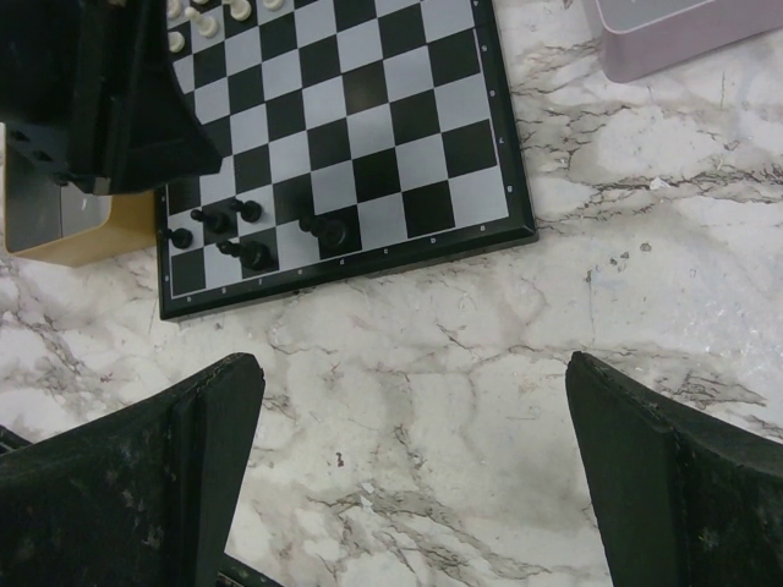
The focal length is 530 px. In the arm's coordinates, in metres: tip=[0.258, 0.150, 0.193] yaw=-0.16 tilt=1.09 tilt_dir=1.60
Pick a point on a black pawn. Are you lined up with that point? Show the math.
Black pawn: at (248, 208)
Where the gripper would land if it went straight down: (523, 381)
Error right in the image ≈ -0.184 m
Error up in the image ≈ 0.122 m
Image right, in the arm's axes = (cos(yaw), sin(yaw)) = (cos(-0.16), sin(-0.16)) = (0.987, -0.159)
Image up, in the arm's axes = (-sin(yaw), cos(yaw)) = (0.159, 0.987)
Move = error right · image right + error up · image up = -0.184 · (0.987, -0.159) + 0.122 · (0.159, 0.987) = (-0.162, 0.150) m
Goal = tip + move = (0.258, 0.150) + (-0.162, 0.150) = (0.096, 0.300) m
Length of the move = √((-0.162)² + 0.150²) = 0.221 m
Lined up (within 0.02 m)? 0.221 ≥ 0.02, so no
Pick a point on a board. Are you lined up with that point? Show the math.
Board: at (345, 92)
Where the gripper would land if it went straight down: (523, 381)
Error right in the image ≈ -0.109 m
Error up in the image ≈ 0.196 m
Image right, in the arm's axes = (cos(yaw), sin(yaw)) = (cos(-0.16), sin(-0.16)) = (0.987, -0.159)
Image up, in the arm's axes = (-sin(yaw), cos(yaw)) = (0.159, 0.987)
Move = error right · image right + error up · image up = -0.109 · (0.987, -0.159) + 0.196 · (0.159, 0.987) = (-0.076, 0.211) m
Goal = tip + move = (0.258, 0.150) + (-0.076, 0.211) = (0.182, 0.361) m
Length of the move = √((-0.076)² + 0.211²) = 0.224 m
Lined up (within 0.02 m)? 0.224 ≥ 0.02, so no
